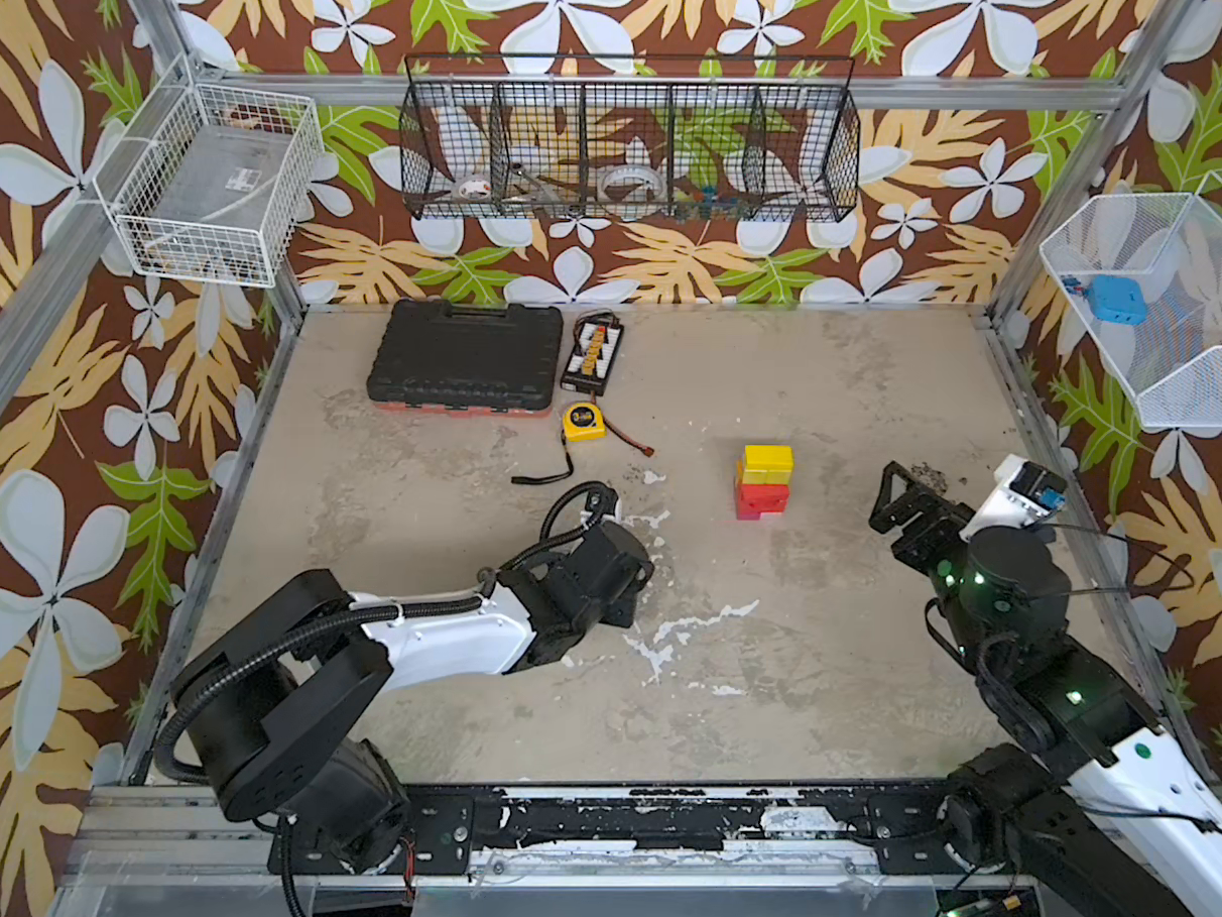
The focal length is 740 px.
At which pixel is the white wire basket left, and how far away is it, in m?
(210, 182), 0.869 m
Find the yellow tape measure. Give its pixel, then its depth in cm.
(585, 422), 106.1 cm
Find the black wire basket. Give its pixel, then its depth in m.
(585, 135), 0.986 m
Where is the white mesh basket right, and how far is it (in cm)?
(1206, 317), 83.0 cm
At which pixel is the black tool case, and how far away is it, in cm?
(444, 357), 110.5 cm
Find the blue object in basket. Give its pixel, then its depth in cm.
(1113, 297), 87.8 cm
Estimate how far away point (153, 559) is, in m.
0.892
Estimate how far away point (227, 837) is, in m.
0.766
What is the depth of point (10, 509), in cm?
66.5
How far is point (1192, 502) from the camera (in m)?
0.851
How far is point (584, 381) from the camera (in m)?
1.120
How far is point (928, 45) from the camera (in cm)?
92.0
